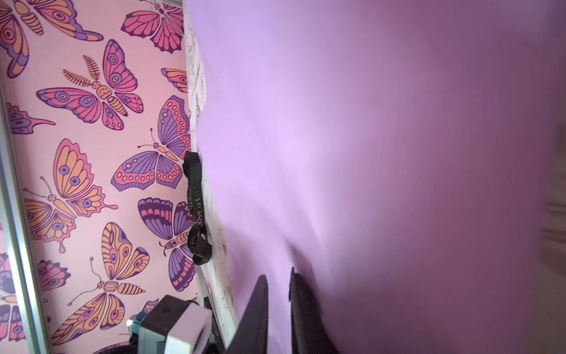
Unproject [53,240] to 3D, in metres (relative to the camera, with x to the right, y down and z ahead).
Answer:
(-0.574, 0.163, 0.508)

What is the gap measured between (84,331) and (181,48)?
32.11 inches

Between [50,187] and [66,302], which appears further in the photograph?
[66,302]

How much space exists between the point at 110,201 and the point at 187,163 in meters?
0.293

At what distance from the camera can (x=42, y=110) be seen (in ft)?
1.549

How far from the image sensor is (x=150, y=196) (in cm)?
60.2

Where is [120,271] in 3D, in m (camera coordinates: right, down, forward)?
(-0.466, 0.274, 0.587)

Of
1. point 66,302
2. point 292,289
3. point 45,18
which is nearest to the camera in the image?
point 292,289

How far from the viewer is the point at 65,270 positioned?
52.6cm

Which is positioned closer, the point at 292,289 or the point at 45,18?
the point at 292,289

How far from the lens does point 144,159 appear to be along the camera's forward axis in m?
0.583

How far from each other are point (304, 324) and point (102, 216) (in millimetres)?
696

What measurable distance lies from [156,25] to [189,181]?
1.426 ft

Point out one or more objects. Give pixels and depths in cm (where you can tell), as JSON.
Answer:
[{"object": "paper", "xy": [367, 153]}, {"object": "long black ribbon", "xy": [196, 208], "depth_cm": 47.2}]

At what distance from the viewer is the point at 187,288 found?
692mm

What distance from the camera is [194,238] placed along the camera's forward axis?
0.511 m

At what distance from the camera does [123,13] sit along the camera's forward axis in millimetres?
524

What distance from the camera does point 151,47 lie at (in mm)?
563
